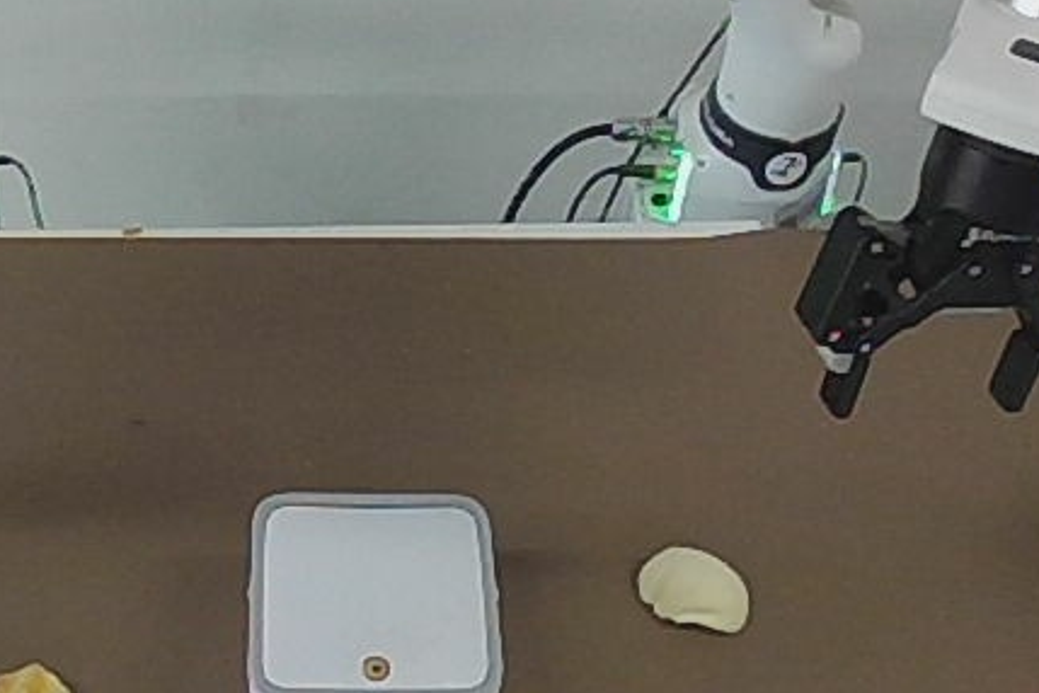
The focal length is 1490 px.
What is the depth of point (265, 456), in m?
1.11
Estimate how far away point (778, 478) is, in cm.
110.6
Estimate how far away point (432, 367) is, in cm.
116.9
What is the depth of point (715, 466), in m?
1.11
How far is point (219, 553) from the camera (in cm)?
105.1
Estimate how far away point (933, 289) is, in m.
0.67
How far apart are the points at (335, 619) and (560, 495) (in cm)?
28.2
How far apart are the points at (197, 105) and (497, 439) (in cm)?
97.0
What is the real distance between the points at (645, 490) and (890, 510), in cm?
17.7
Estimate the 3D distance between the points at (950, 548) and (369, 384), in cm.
44.2
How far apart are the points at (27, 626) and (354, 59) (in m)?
1.10
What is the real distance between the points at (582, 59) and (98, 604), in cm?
117.2
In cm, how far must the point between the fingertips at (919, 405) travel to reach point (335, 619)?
34.3
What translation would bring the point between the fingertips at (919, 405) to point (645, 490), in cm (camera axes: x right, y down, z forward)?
-5.9, 3.4, 36.5
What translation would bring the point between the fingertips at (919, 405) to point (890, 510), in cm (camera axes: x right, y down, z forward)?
11.7, 4.8, 35.0
